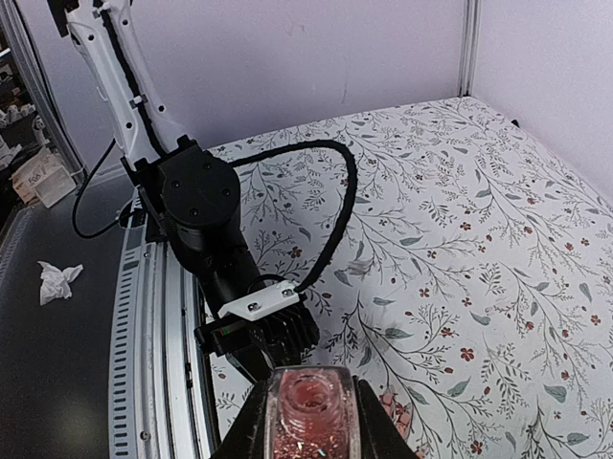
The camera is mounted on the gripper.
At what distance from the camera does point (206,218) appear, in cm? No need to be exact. roughly 21cm
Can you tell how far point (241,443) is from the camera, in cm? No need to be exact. roughly 6cm
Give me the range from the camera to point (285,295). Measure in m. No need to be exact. roughly 0.21m
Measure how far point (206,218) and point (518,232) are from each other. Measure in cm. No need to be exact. roughly 43cm
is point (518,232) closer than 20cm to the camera no
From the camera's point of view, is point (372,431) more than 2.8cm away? yes
